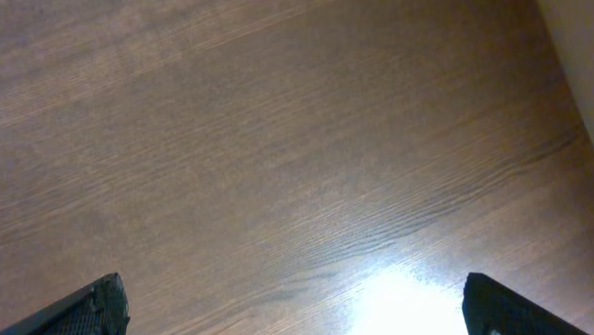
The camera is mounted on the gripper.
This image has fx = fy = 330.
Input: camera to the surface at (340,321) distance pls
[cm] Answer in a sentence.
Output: I'd say 35.8 cm.
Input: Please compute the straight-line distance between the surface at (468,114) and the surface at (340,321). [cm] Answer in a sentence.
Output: I'd say 28.0 cm.
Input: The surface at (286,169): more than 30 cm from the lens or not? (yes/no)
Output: yes
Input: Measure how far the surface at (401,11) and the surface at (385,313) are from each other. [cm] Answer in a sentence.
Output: I get 34.4 cm.
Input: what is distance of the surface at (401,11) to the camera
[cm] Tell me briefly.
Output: Roughly 38.9 cm.
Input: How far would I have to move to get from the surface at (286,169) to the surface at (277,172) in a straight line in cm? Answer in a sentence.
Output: I'd say 1.0 cm.
